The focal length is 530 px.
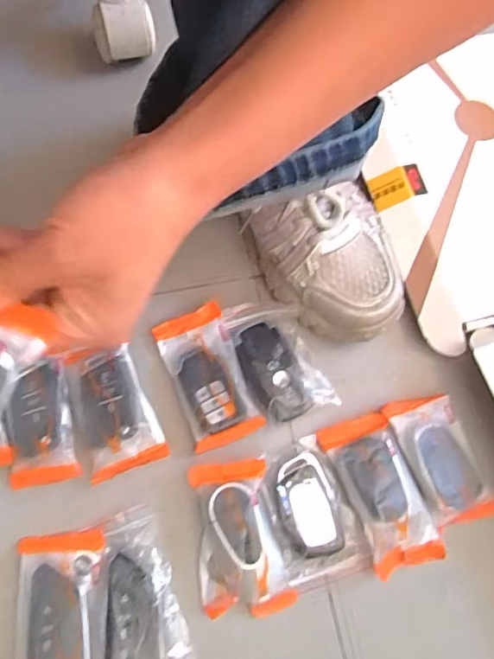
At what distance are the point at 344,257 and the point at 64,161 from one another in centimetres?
27.8

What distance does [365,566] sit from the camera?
0.37 m

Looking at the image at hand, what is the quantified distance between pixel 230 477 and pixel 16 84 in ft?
1.30

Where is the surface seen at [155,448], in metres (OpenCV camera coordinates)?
(-0.063, 0.082, 0.366)

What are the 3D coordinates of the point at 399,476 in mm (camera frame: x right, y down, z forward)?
(109, 105, 378)

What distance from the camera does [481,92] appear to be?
1.537ft

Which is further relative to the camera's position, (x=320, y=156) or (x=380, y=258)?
(x=380, y=258)

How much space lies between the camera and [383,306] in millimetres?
382

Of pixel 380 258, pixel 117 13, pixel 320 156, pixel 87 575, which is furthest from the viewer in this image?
pixel 117 13

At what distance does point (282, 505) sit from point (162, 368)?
13.1 cm

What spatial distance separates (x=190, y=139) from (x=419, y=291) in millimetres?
269

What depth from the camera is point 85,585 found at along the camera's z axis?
1.118 ft

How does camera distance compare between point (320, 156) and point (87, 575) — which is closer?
point (320, 156)

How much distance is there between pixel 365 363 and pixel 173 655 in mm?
242

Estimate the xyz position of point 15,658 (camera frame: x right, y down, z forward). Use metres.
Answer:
(-0.143, 0.204, 0.327)

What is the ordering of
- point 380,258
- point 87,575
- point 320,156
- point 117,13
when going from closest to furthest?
point 320,156
point 87,575
point 380,258
point 117,13

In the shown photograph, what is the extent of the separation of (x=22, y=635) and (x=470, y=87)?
1.798 ft

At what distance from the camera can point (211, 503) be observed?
35.5 cm

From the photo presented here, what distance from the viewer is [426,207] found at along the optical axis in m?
0.42

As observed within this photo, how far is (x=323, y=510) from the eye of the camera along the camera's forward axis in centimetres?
36.6

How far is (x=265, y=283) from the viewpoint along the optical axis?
0.42 metres

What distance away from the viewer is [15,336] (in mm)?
211
